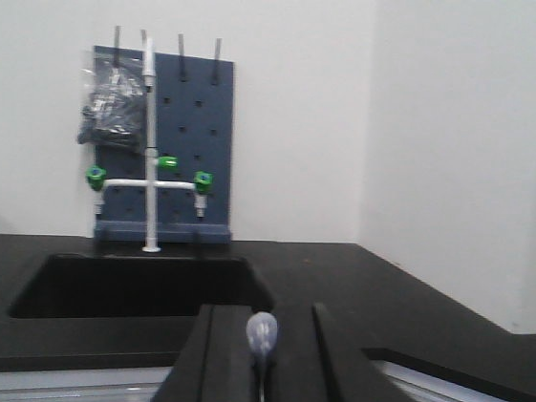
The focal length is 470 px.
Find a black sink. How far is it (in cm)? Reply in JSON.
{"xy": [129, 285], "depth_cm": 121.5}
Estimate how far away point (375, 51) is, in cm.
147.9
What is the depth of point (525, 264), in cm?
91.4
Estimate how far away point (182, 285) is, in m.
1.245
